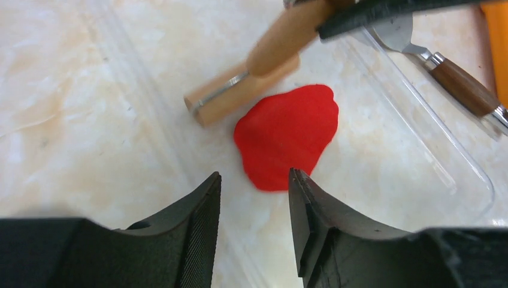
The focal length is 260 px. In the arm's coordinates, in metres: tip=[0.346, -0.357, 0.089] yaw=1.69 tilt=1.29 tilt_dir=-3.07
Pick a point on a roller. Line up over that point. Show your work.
Roller: pixel (272, 61)
Where the gripper would land: (243, 201)
Offset right in the picture ≈ 0.003 m
Offset up in the picture ≈ 0.061 m
Picture right, in the arm's axes = (cos(yaw), sin(yaw)) = (cos(1.69), sin(1.69)) = (-0.119, 0.993)
Picture up, in the arm's axes = (-sin(yaw), cos(yaw)) = (-0.993, -0.119)
Move = offset right × picture right + offset up × picture up = 0.003 × (-0.119, 0.993) + 0.061 × (-0.993, -0.119) = (-0.061, -0.004) m
New position = tip + move = (0.346, -0.357) + (-0.061, -0.004) = (0.285, -0.361) m
Distance to move = √((-0.061)² + (-0.004)²) = 0.061 m
Lined up to begin with (within 0.02 m)? 0.061 ≥ 0.02, so no
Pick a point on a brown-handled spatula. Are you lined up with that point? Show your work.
Brown-handled spatula: pixel (392, 30)
Where the gripper would land: (243, 201)
Offset right in the picture ≈ 0.173 m
Offset up in the picture ≈ 0.209 m
Picture right, in the arm's axes = (cos(yaw), sin(yaw)) = (cos(1.69), sin(1.69)) = (-0.119, 0.993)
Picture up, in the arm's axes = (-sin(yaw), cos(yaw)) = (-0.993, -0.119)
Move = offset right × picture right + offset up × picture up = 0.173 × (-0.119, 0.993) + 0.209 × (-0.993, -0.119) = (-0.228, 0.147) m
New position = tip + move = (0.346, -0.357) + (-0.228, 0.147) = (0.118, -0.210) m
Distance to move = √((-0.228)² + 0.147²) = 0.271 m
Lined up (within 0.02 m)? 0.271 ≥ 0.02, so no
